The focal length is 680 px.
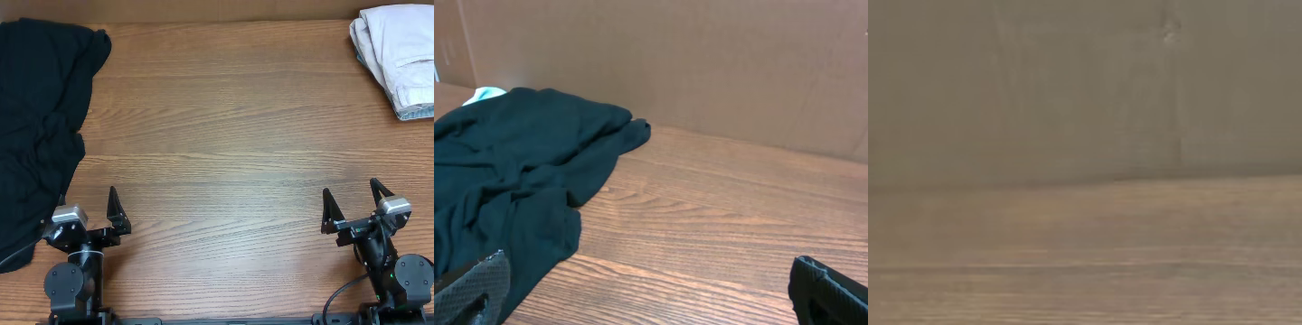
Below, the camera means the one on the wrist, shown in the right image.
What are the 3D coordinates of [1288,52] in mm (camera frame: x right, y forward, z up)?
(171, 572, 91)

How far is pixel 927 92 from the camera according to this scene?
0.659 metres

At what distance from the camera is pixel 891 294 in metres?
0.516

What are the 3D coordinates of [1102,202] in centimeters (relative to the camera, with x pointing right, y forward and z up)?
(1.7, 61.6, -3.8)

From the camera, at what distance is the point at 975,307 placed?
481 millimetres

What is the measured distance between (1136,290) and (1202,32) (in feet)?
0.776

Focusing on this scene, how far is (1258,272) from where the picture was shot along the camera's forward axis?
46.5 centimetres

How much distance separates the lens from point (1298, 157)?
607 millimetres

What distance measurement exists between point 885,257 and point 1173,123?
0.915ft

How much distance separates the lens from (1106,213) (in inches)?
23.42

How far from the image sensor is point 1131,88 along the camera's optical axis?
61.5 centimetres

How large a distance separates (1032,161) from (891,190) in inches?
6.47

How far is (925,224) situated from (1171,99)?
25.3 cm

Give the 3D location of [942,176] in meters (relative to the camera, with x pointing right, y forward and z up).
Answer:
(-0.145, 0.699, -0.015)

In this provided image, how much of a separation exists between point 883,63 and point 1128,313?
361 mm

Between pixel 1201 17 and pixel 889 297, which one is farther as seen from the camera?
pixel 1201 17

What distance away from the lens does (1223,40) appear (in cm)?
58.0

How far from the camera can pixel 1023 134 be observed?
2.156 ft

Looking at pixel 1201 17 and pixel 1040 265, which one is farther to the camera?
pixel 1201 17

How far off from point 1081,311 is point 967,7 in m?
0.302
